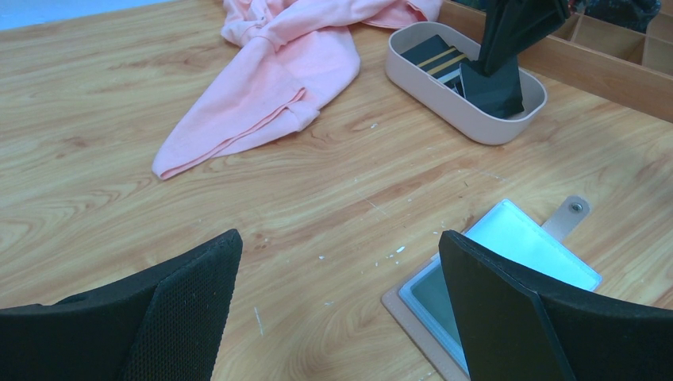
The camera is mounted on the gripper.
- Depth to the card holder at pixel [508, 246], please. In centimetres, please. Leave out the unit.
= 29.0
- Depth to the spot at [115, 49], please. In centimetres, please. Leave out the unit.
= 43.3
- Depth to the spot at [654, 36], please. In centimetres, please. Leave out the unit.
= 45.4
- Depth to the spot at [492, 175], please. In centimetres, please. Leave out the unit.
= 35.8
- Depth to the spot at [243, 62], please. In centimetres, please. Leave out the unit.
= 38.3
- Depth to the spot at [125, 180], please. In centimetres, please. Leave out the unit.
= 32.5
- What depth would a depth sensor at the camera report for the spot at [440, 165] (centimetres)? Leave out the unit.
= 36.1
